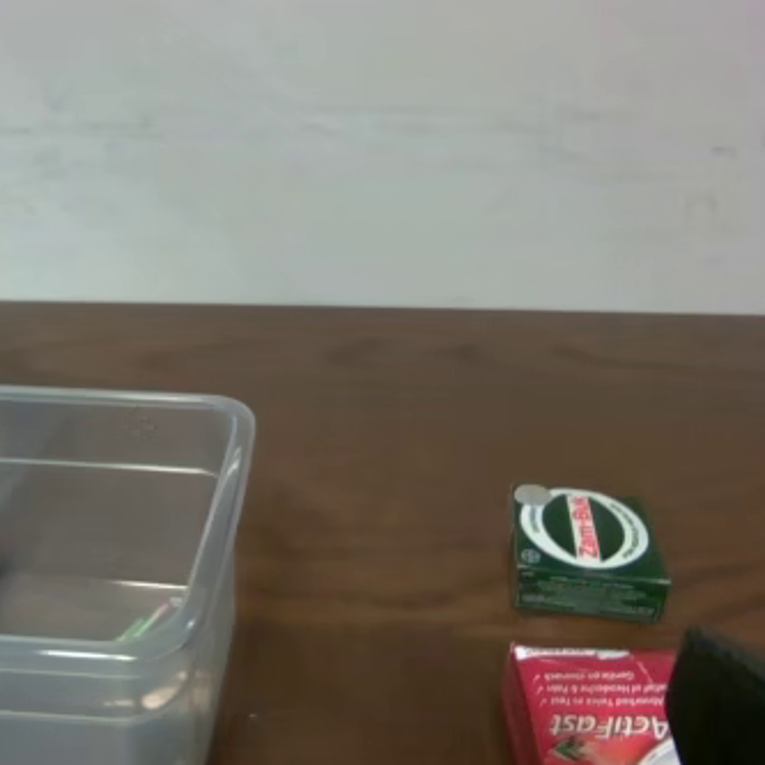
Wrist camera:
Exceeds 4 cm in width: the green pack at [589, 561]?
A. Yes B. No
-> A
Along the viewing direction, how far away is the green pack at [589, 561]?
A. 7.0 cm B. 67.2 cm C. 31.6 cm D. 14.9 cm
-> C
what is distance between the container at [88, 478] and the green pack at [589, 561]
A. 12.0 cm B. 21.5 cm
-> B
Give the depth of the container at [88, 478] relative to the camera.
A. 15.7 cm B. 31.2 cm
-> B
